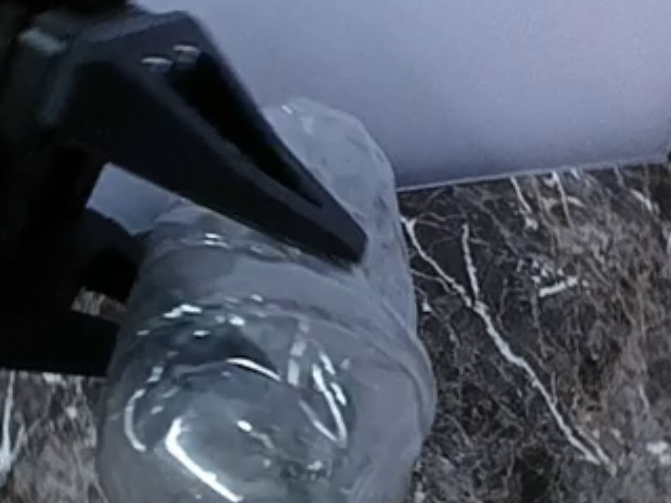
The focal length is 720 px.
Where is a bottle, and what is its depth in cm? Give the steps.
Pixel: (270, 394)
Endpoints: (103, 399), (407, 484)
Size in the image = √((407 − 103)² + (484 − 399)²) = 316 px
Actual size ≈ 5.8 cm
Distance from the camera = focal length × actual size ÷ size in the image = 720 × 5.8 ÷ 316 = 13.2 cm
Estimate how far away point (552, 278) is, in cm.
51.2
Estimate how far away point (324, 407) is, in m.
0.120
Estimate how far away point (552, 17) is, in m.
0.531
